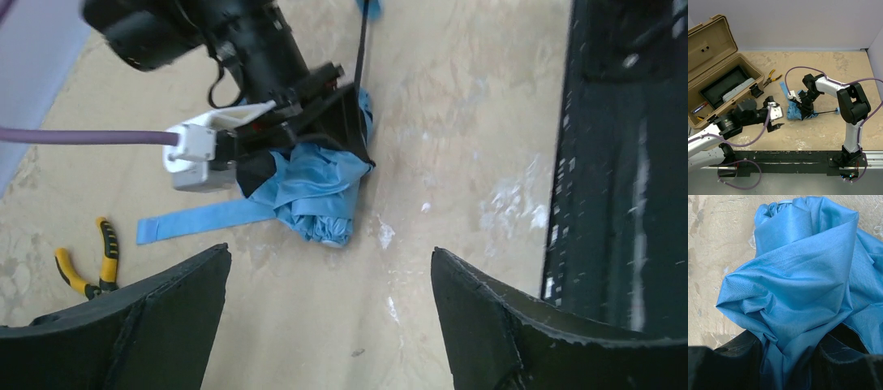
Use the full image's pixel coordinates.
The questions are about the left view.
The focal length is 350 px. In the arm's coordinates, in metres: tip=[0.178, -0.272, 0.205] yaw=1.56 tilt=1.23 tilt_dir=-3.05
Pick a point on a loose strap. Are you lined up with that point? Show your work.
Loose strap: at (195, 227)
Spot straight below the gripper: (399, 296)
Gap right in the image ≈ -0.229 m
Gap up in the image ≈ 0.082 m
Image right, in the arm's axes = (cos(yaw), sin(yaw)) = (cos(1.56), sin(1.56)) = (0.011, 1.000)
Image up, in the arm's axes = (-sin(yaw), cos(yaw)) = (-1.000, 0.011)
Move = gap right · image right + gap up · image up = -0.229 · (0.011, 1.000) + 0.082 · (-1.000, 0.011) = (-0.085, -0.228) m
Target = tip + move = (0.178, -0.272) + (-0.085, -0.228) = (0.093, -0.500) m
Length of the move = √((-0.085)² + (-0.228)²) = 0.243 m
Lined up (within 0.02 m)? 0.243 ≥ 0.02, so no
